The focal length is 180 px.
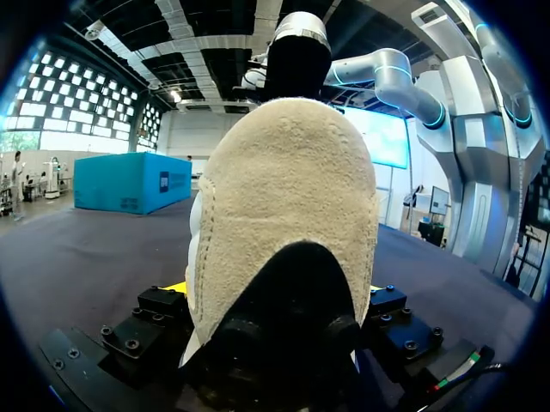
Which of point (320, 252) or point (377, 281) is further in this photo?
point (377, 281)

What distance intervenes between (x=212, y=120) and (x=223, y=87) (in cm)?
133.6

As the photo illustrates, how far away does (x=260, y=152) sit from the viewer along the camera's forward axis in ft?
0.180

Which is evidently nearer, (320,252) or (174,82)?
(320,252)

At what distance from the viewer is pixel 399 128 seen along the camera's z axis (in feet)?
5.183

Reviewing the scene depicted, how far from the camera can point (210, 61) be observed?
3526 millimetres

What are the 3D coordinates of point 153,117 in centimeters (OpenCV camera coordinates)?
(-443.5, -344.5, 498.1)

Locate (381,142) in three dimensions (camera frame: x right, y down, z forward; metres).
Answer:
(1.224, -0.771, 1.683)

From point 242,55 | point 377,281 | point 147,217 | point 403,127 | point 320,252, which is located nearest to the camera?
point 320,252

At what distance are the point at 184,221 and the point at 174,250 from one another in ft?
0.464

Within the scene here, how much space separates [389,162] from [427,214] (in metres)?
1.192

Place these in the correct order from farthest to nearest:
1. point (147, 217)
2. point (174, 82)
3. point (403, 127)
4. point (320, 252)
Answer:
point (174, 82) → point (403, 127) → point (147, 217) → point (320, 252)

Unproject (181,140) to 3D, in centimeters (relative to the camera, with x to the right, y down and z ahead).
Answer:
(-332.4, -253.9, 564.9)

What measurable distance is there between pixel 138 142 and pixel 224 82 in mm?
3662

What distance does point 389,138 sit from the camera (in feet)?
5.398

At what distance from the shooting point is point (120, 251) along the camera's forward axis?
15.9cm

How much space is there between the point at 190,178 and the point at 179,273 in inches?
22.49

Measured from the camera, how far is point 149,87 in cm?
379.4

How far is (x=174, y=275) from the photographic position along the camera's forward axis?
0.149m

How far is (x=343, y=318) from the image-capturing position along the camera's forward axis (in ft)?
0.146

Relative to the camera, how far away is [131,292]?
0.105m

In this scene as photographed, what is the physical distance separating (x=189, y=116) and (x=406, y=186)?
6.983 meters

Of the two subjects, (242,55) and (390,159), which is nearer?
(390,159)
